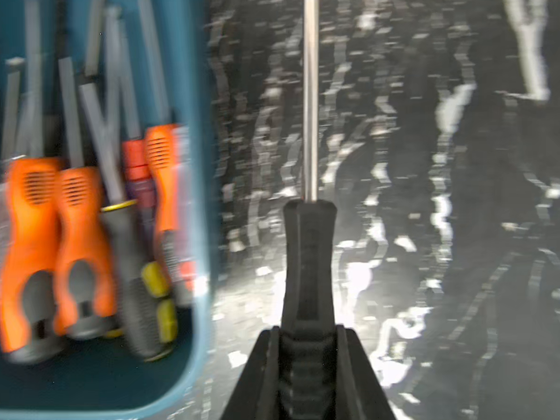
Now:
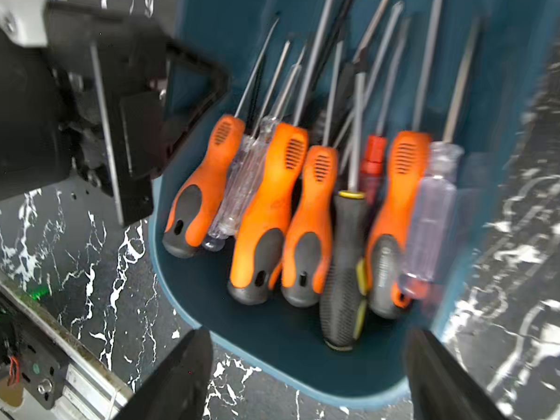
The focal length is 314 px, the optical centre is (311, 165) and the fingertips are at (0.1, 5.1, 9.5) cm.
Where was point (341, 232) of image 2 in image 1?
[118, 245]
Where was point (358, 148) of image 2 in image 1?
[113, 158]
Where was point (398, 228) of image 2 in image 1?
[173, 220]
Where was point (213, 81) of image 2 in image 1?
out of view
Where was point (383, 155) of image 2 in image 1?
[144, 156]
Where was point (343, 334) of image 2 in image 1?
[153, 343]
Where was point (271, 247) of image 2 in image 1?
[41, 292]
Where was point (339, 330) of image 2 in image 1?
[148, 341]
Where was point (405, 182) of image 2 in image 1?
[168, 174]
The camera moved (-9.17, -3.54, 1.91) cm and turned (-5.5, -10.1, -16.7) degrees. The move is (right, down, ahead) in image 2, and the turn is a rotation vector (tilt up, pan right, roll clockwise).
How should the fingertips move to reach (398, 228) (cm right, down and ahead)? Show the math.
In image 1: (173, 220)
Lens distortion: small
With the camera's turn undone = (173, 220) rotated by (5.5, 10.1, 16.7) degrees = (230, 156)
Parallax in x = 230 - 398 = -168 px
Pixels from centre = 230 - 311 = -81 px
Depth = (focal length · move right - pixels from centre · move ahead) / parallax = (314 · (-9.17) - (-81) · 1.91) / (-168) = (-2879.38 - (-154.71)) / (-168) = -2724.67 / (-168) = 16.2 cm
Right of the camera ≈ 4.5 cm
Down from the camera ≈ 3.0 cm
From the fingertips = (right, down, depth) - fingertips = (4.5, 3.0, 16.2) - (0.1, 5.1, 9.5) = (4.4, -2.1, 6.7) cm
Is that point where the fingertips would close? no
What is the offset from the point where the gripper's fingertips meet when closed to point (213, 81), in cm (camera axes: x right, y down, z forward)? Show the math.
In image 1: out of view, so can't triangulate
Depth by eye ≈ 15.8 cm
Right of the camera ≈ -4.9 cm
Down from the camera ≈ -4.0 cm
From the fingertips = (right, down, depth) - fingertips = (-4.9, -4.0, 15.8) - (0.1, 5.1, 9.5) = (-5.0, -9.1, 6.3) cm
Is that point where the fingertips would close? no
